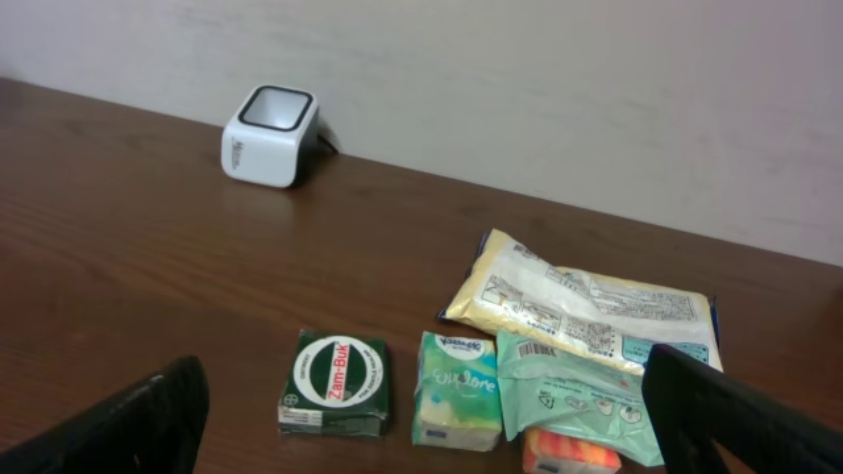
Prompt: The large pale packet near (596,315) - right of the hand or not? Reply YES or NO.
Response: YES

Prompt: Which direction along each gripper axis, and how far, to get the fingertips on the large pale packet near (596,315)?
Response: right: 0.142 m, down: 0.130 m, forward: 0.214 m

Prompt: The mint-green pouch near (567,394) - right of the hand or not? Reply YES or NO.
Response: YES

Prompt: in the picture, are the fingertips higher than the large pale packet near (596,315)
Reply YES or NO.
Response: NO

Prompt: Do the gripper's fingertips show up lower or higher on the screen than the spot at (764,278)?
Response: lower

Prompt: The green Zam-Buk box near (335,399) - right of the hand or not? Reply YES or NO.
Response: NO

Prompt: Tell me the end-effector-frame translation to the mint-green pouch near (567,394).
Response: right: 0.085 m, down: 0.113 m, forward: 0.113 m

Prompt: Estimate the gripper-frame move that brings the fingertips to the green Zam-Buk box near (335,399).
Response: left: 0.048 m, down: 0.118 m, forward: 0.113 m

